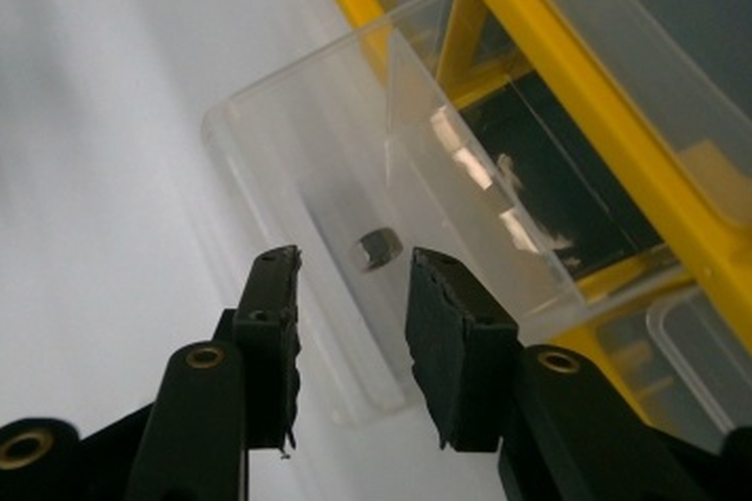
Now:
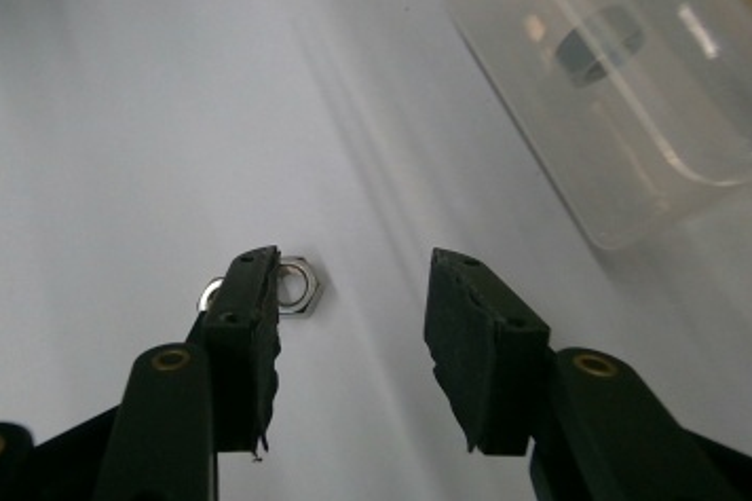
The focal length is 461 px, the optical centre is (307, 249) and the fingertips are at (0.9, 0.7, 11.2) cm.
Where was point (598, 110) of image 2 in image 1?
[377, 292]
